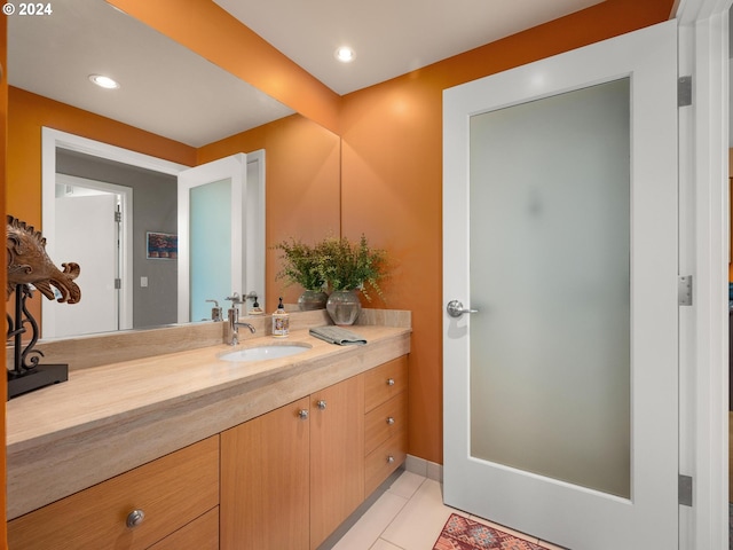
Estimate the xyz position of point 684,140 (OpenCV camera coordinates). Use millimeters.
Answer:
(1190, -504, 1296)

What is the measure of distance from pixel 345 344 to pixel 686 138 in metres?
1.55

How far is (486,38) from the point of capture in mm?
1836

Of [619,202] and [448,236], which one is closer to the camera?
[619,202]

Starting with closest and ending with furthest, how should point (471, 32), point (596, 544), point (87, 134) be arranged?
point (87, 134) < point (596, 544) < point (471, 32)

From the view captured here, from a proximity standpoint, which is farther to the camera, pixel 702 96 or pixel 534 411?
pixel 534 411

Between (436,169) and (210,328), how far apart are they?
146cm

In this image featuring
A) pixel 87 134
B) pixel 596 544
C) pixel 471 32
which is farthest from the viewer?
pixel 471 32

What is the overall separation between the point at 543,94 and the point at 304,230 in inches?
56.2

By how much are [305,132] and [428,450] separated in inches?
80.2

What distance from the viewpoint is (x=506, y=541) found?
59.7 inches

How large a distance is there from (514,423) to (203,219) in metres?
1.75

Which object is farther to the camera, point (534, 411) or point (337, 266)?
point (337, 266)

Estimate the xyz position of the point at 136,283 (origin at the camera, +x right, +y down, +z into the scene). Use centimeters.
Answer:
(-88, 3, 133)

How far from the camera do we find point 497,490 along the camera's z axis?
1.64 metres

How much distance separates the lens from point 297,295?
211cm

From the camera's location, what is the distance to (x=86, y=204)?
1.19 metres

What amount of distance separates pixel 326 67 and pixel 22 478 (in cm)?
221

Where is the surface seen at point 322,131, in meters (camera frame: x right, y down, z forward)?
(-0.29, -0.93, 2.24)

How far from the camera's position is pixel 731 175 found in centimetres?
341

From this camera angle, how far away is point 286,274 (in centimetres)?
204

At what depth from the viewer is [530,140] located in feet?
5.32

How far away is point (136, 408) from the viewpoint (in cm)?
78
